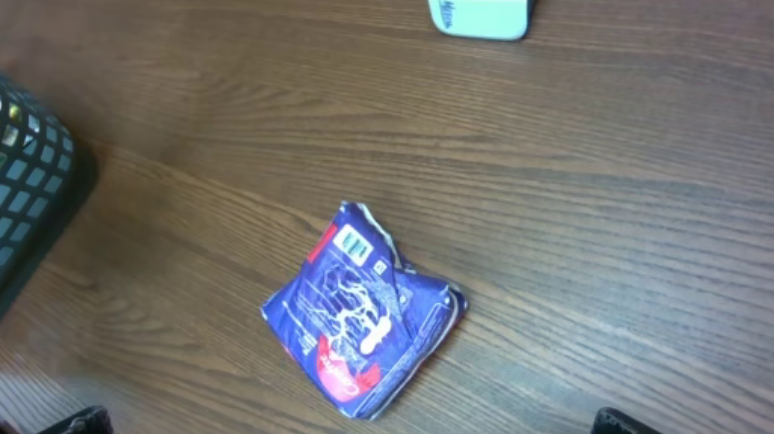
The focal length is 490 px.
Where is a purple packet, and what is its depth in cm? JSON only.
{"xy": [361, 317], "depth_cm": 36.5}
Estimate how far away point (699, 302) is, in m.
0.34
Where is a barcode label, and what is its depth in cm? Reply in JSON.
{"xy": [350, 243], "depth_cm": 38.7}
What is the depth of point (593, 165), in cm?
38.7
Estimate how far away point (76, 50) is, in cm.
71.9
